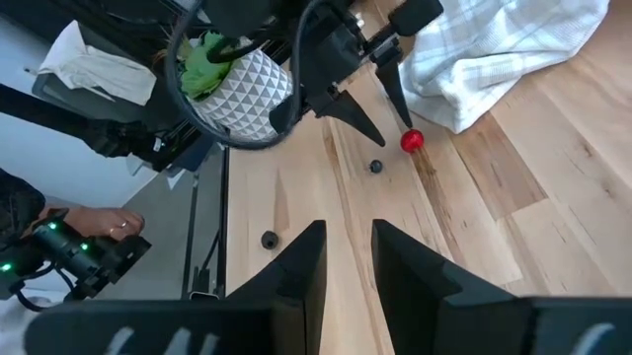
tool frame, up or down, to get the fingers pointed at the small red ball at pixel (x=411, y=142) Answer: It's down in the gripper's frame.
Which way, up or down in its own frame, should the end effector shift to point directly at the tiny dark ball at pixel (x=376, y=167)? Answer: You'd move down.
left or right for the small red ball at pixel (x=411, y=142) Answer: I'm going with right.
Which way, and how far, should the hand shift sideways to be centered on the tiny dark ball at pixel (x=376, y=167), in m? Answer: Estimate: 0.05 m right.
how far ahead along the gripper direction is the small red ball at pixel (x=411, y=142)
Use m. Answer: 0.24 m ahead.
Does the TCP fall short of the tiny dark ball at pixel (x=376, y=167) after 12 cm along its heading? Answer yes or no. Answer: yes
